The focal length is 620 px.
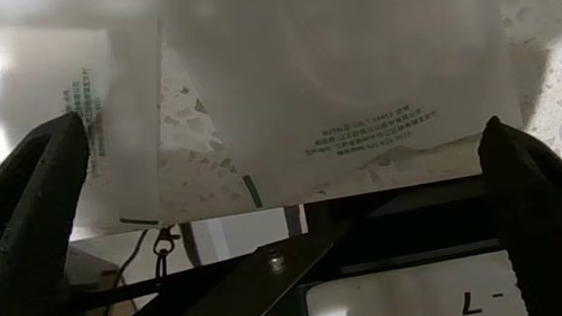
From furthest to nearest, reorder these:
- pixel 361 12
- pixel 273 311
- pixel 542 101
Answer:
pixel 273 311 → pixel 542 101 → pixel 361 12

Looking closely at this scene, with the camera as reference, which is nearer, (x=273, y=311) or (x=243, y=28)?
(x=243, y=28)

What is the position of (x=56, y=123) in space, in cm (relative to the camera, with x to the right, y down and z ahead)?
(-4.8, -0.8, 13.0)

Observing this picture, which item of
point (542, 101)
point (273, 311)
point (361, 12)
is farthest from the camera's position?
point (273, 311)

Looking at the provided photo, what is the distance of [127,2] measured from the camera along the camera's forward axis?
129 millimetres

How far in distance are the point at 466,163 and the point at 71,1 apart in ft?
0.340

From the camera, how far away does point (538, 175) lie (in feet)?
0.394

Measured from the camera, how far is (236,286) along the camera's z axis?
326 millimetres

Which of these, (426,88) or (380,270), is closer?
(426,88)

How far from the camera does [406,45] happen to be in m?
0.138

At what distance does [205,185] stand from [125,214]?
0.023 meters

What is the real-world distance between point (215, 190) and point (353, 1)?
61 mm

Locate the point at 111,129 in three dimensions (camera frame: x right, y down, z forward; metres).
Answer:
(-0.041, -0.007, 0.147)

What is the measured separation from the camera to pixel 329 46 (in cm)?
13.8

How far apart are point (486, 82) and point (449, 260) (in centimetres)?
18.6

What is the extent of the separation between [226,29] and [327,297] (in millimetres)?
204

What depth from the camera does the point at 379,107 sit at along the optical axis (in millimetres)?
143

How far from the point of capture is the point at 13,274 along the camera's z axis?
0.306ft

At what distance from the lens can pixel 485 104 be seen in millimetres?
149

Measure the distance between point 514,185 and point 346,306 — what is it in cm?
19.1

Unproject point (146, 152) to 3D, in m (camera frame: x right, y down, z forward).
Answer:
(-0.034, -0.001, 0.153)

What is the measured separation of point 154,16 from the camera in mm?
132

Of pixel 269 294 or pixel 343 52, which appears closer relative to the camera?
pixel 343 52
